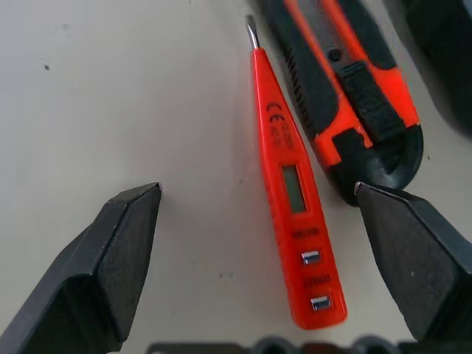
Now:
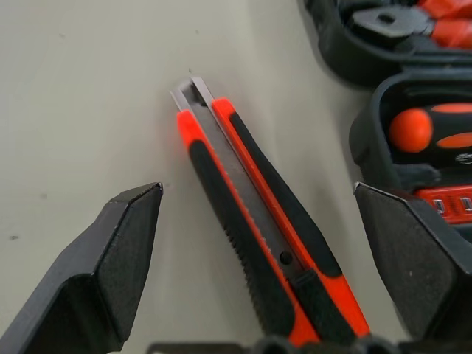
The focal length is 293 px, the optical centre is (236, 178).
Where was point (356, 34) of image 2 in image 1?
out of view
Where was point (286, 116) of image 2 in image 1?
out of view
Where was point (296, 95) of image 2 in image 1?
out of view
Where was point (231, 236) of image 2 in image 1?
[264, 16]
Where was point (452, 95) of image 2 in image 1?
out of view
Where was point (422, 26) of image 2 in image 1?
out of view
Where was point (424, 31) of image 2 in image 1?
out of view
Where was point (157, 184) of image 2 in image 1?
on the gripper
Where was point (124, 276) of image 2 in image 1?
on the gripper
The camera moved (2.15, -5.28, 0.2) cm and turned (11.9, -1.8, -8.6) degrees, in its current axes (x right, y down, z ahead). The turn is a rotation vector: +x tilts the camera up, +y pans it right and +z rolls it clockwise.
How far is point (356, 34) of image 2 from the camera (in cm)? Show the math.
Same point in image 1: out of view, so can't triangulate
Depth by eye ≈ 15.0 cm
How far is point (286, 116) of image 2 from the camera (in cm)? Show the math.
Same point in image 1: out of view, so can't triangulate
Depth by eye ≈ 14.1 cm
